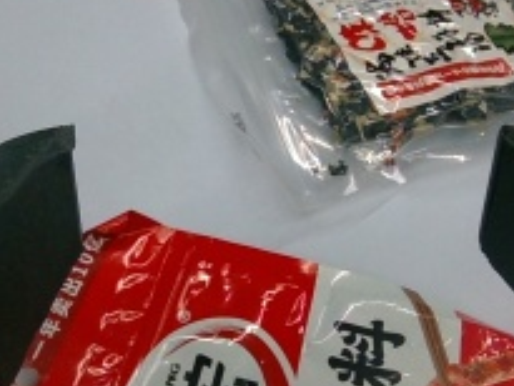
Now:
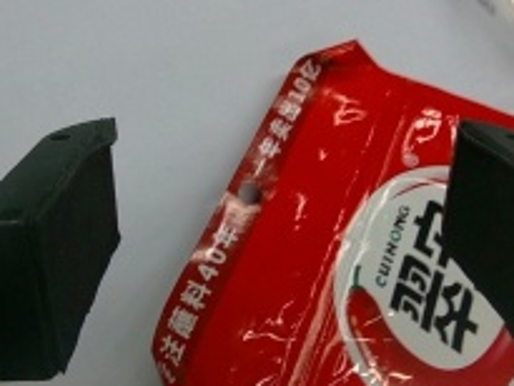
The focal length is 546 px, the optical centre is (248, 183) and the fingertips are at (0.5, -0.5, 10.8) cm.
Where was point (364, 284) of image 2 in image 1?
out of view
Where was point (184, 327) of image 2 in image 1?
out of view
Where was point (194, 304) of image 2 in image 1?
out of view
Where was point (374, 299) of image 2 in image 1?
out of view
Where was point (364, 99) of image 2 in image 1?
[146, 261]
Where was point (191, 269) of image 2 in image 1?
out of view
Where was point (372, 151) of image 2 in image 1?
[150, 312]
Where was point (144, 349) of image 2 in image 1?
out of view
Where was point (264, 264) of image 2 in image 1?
out of view
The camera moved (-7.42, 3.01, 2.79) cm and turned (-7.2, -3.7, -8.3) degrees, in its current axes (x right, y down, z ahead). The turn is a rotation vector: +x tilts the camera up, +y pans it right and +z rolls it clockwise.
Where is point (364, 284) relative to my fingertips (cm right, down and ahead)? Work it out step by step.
Same point in image 1: out of view, so can't triangulate
Depth by eye ≈ 17.0 cm
Right of the camera = (x − centre x) × depth ÷ focal length = (364 − 248) × 17.0 ÷ 546 = 3.6 cm
Down from the camera = (y − centre y) × depth ÷ focal length = (284 − 183) × 17.0 ÷ 546 = 3.1 cm
Offset = (right, down, depth) − fingertips = (3.6, 3.1, 17.0) − (0.5, -0.5, 10.8) = (3.1, 3.6, 6.2) cm
Would the fingertips close on that exact spot? no
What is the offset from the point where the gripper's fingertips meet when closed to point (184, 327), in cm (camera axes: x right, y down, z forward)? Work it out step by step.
Same point in image 1: out of view, so can't triangulate
Depth by eye ≈ 15.3 cm
Right of the camera = (x − centre x) × depth ÷ focal length = (184 − 248) × 15.3 ÷ 546 = -1.8 cm
Down from the camera = (y − centre y) × depth ÷ focal length = (327 − 183) × 15.3 ÷ 546 = 4.0 cm
Offset = (right, down, depth) − fingertips = (-1.8, 4.0, 15.3) − (0.5, -0.5, 10.8) = (-2.3, 4.5, 4.5) cm
Would the fingertips close on that exact spot? no
